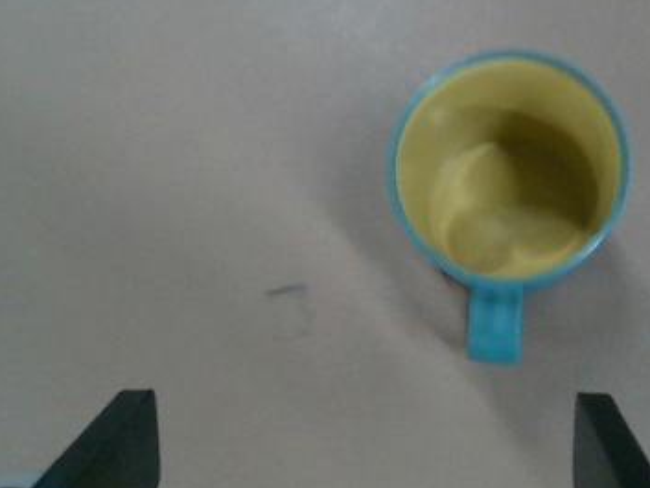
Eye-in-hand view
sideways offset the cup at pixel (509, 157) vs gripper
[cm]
Maybe 5.6 cm right.
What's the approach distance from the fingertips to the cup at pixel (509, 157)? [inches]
That'd be 7.1 in.
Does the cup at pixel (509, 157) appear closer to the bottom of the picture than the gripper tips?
No.
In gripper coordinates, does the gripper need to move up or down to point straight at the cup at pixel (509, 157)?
Move the gripper up.
